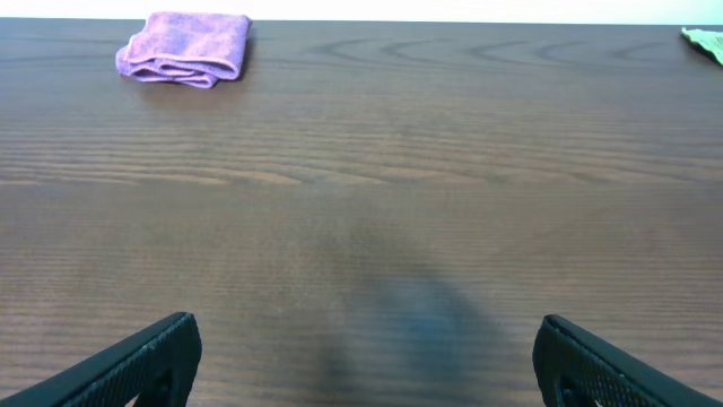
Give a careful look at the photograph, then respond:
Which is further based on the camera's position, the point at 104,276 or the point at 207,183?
the point at 207,183

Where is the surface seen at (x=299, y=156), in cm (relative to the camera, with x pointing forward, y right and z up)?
(33.5, -5.9, 4.4)

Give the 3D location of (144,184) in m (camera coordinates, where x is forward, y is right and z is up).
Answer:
(0.307, -0.186, 0.017)

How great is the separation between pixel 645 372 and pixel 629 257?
24.9 centimetres

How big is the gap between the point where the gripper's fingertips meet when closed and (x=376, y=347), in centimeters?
13.4

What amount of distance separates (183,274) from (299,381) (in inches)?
4.37

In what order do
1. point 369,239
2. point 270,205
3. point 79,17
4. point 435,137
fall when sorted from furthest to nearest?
point 79,17 → point 435,137 → point 270,205 → point 369,239

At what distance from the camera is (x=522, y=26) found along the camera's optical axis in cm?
54.6

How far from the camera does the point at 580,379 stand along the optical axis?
77 millimetres

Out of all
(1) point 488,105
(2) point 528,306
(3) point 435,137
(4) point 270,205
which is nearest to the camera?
(2) point 528,306

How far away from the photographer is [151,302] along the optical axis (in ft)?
0.771

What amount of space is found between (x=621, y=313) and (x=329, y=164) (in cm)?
24.4

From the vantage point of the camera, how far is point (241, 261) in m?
0.258

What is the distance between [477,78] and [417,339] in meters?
0.333

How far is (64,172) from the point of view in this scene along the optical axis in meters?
0.315

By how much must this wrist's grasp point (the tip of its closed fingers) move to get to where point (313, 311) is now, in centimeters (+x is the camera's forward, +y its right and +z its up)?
(13.9, -3.2, -3.4)

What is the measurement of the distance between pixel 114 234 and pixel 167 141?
111 millimetres

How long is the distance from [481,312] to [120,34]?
58.4 cm

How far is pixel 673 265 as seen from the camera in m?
0.263

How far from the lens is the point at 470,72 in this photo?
0.446 m

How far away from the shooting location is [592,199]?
305 mm

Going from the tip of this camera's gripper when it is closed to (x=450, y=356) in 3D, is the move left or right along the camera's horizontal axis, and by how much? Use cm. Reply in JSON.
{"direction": "right", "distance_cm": 5.1}

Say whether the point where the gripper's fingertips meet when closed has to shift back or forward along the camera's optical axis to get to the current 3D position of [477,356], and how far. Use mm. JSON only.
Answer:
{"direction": "forward", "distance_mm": 121}

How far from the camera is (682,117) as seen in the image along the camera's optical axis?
39.2cm

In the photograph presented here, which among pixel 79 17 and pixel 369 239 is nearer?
pixel 369 239

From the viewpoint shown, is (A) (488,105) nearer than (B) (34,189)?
No

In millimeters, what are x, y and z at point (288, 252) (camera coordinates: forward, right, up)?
(264, -55, -35)
